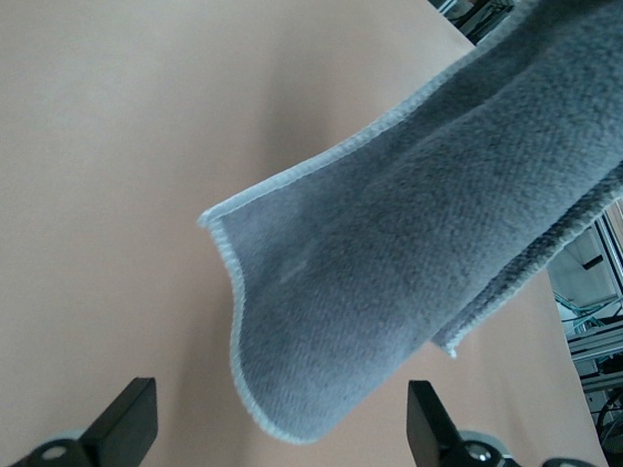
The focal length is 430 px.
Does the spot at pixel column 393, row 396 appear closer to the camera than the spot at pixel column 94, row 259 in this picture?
no
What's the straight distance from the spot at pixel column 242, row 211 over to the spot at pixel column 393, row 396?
379 mm
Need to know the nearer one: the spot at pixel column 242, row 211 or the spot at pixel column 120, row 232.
the spot at pixel column 242, row 211
